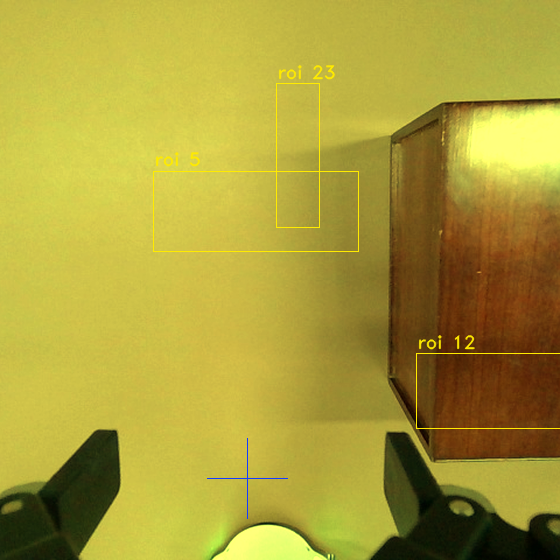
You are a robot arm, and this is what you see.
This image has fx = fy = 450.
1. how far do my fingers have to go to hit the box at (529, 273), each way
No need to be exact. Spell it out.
right: twenty-four centimetres, up: five centimetres, forward: twenty-six centimetres
